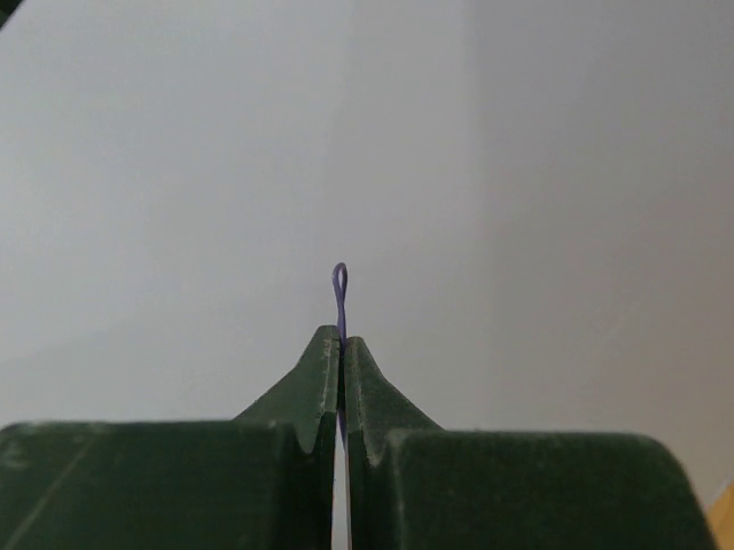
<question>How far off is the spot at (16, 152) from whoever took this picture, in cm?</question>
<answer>48.8 centimetres</answer>
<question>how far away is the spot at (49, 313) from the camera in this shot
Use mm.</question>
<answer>507 millimetres</answer>
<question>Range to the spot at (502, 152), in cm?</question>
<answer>53.5 centimetres</answer>
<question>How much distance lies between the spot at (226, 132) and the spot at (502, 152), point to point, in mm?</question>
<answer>292 millimetres</answer>
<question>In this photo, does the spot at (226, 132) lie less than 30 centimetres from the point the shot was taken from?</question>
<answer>no</answer>
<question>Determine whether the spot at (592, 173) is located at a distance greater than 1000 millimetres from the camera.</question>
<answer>no</answer>
